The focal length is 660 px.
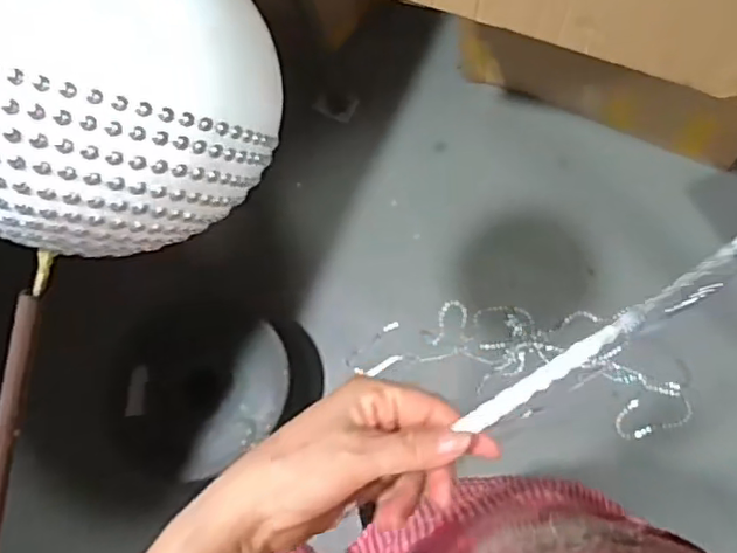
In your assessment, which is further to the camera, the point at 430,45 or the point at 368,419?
the point at 430,45

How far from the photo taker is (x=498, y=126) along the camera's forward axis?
141.8cm

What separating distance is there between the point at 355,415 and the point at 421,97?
122.4cm

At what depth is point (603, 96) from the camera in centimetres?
133.3

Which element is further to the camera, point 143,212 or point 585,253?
point 585,253

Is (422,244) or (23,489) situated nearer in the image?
(23,489)

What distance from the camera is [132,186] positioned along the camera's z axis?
14.79 inches

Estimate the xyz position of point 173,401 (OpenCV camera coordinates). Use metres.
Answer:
(-0.304, 0.199, 1.228)

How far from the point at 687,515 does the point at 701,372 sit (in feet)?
1.106

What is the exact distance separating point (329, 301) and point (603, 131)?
26.01 inches

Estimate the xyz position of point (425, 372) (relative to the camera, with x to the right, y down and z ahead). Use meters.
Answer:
(0.122, 0.181, 1.314)

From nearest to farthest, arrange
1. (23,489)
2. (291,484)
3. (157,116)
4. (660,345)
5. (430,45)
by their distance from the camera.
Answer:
(291,484) → (157,116) → (23,489) → (660,345) → (430,45)

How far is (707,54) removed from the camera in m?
0.784

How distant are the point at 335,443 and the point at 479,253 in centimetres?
106.2

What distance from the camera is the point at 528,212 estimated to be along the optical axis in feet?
4.375

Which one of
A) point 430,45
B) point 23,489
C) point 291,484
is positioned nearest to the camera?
point 291,484

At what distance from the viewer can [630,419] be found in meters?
1.261

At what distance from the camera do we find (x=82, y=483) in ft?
3.925

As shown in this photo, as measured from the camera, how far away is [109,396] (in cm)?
120.2

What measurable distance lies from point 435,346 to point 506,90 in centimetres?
59.3

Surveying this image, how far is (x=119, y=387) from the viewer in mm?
1206

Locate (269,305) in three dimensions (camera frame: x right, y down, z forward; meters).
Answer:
(-0.168, 0.048, 1.311)

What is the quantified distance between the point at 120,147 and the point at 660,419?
1.171 meters
